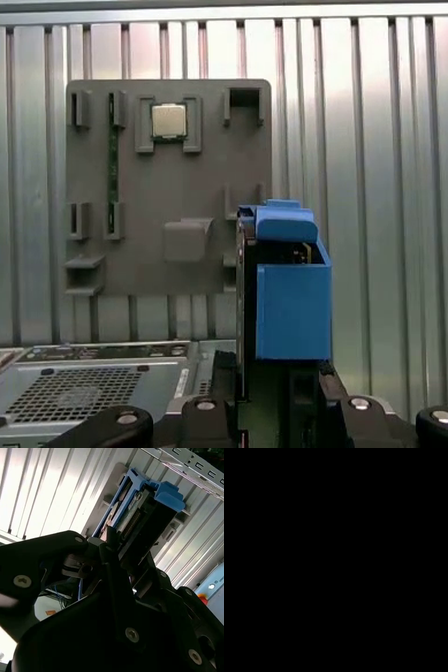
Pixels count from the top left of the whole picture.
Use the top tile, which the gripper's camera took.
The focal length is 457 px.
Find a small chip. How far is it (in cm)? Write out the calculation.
Location: (166, 119)
Edges: (168, 104), (170, 139)
Size in the image = √((170 - 168)² + (139 - 104)²) = 35 px
True size ≈ 3.5 cm
Distance = focal length × true size / size in the image = 457 × 3.5 / 35 = 45.7 cm
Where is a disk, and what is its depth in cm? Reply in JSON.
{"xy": [285, 286], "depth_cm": 12.0}
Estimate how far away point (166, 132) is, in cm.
44.4
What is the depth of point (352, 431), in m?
0.098
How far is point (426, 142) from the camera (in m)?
0.471
